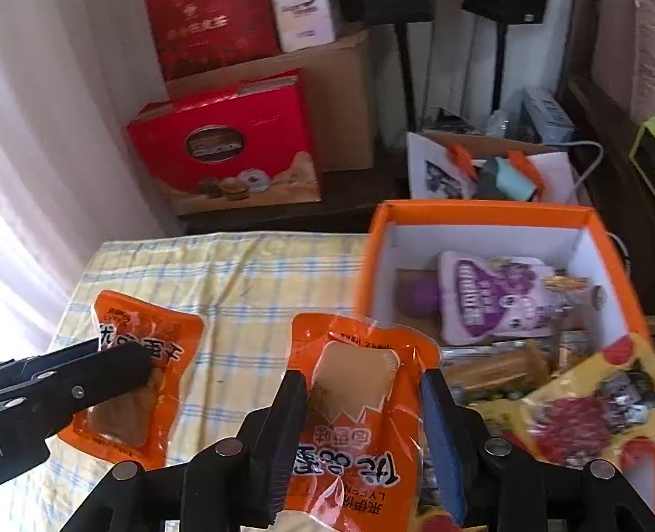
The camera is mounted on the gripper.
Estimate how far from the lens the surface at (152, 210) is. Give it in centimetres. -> 57.9 centimetres
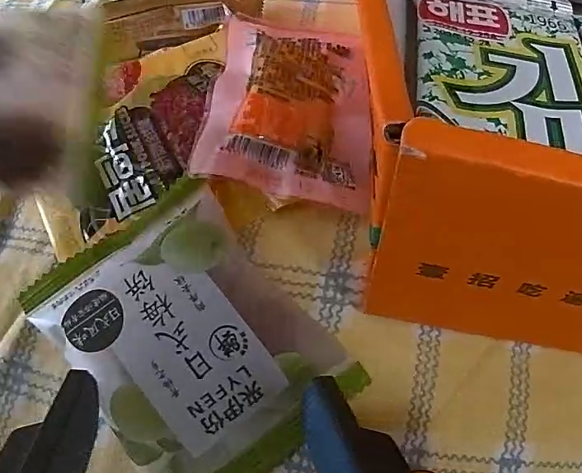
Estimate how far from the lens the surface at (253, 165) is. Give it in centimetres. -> 14.9 centimetres
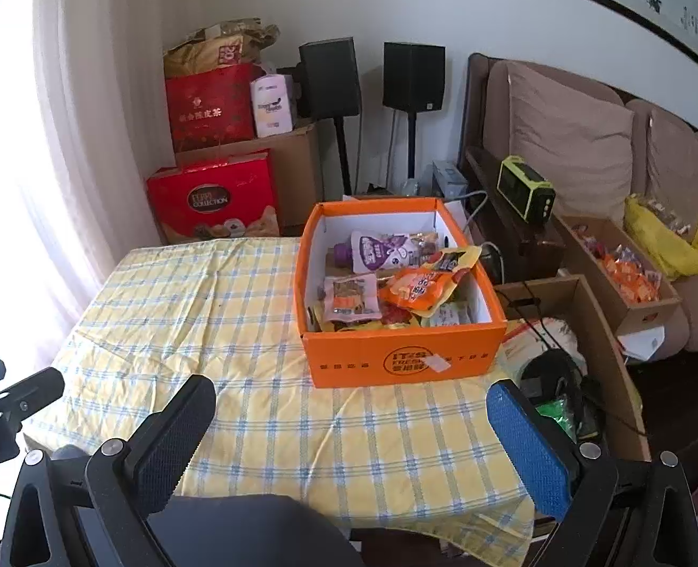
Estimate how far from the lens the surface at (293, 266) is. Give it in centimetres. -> 46.0 centimetres
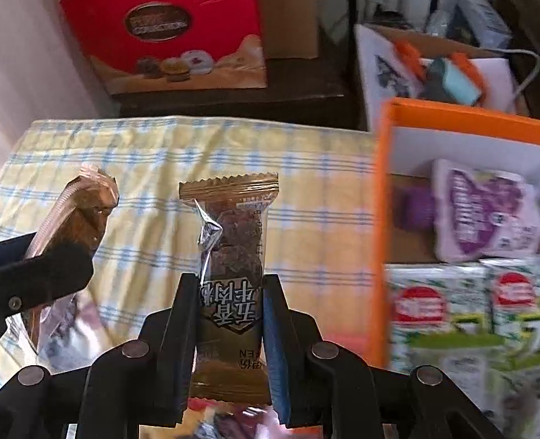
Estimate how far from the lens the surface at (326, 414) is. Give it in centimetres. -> 6.9 centimetres
